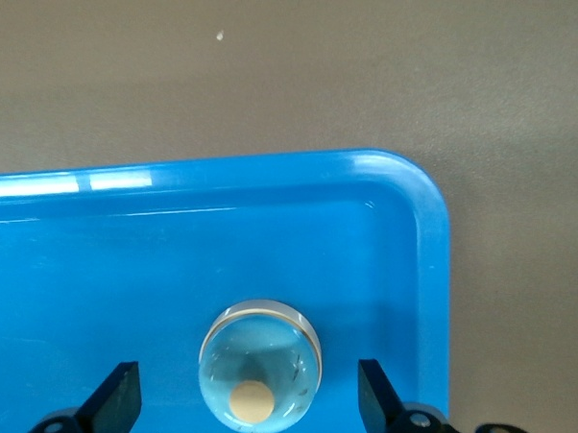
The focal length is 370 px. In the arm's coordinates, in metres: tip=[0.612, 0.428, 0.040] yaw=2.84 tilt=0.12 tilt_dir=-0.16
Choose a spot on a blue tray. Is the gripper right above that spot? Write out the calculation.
Blue tray: at (156, 278)
Spot straight below the gripper: (250, 362)
Offset right in the image ~ -0.057 m
Offset up in the image ~ 0.029 m
Image right, in the arm's axes = (cos(yaw), sin(yaw)) = (cos(2.84), sin(2.84)) = (-0.955, 0.297)
Image up, in the arm's axes = (-sin(yaw), cos(yaw)) = (-0.297, -0.955)
Move = offset right * image right + offset up * image up = -0.057 * (-0.955, 0.297) + 0.029 * (-0.297, -0.955) = (0.046, -0.045) m
Target = tip + move = (0.612, 0.428) + (0.046, -0.045) = (0.658, 0.383) m
Distance to move = sqrt(0.046**2 + (-0.045)**2) = 0.064 m
Lined up (within 0.02 m)? 0.064 >= 0.02, so no
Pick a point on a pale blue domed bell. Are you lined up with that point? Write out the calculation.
Pale blue domed bell: at (261, 376)
Spot straight below the gripper: (250, 362)
Offset right in the image ~ 0.005 m
Offset up in the image ~ -0.005 m
Image right, in the arm's axes = (cos(yaw), sin(yaw)) = (cos(2.84), sin(2.84)) = (-0.955, 0.297)
Image up, in the arm's axes = (-sin(yaw), cos(yaw)) = (-0.297, -0.955)
Move = offset right * image right + offset up * image up = 0.005 * (-0.955, 0.297) + (-0.005) * (-0.297, -0.955) = (-0.003, 0.006) m
Target = tip + move = (0.612, 0.428) + (-0.003, 0.006) = (0.609, 0.434) m
Distance to move = sqrt((-0.003)**2 + 0.006**2) = 0.007 m
Lined up (within 0.02 m)? 0.007 < 0.02, so yes
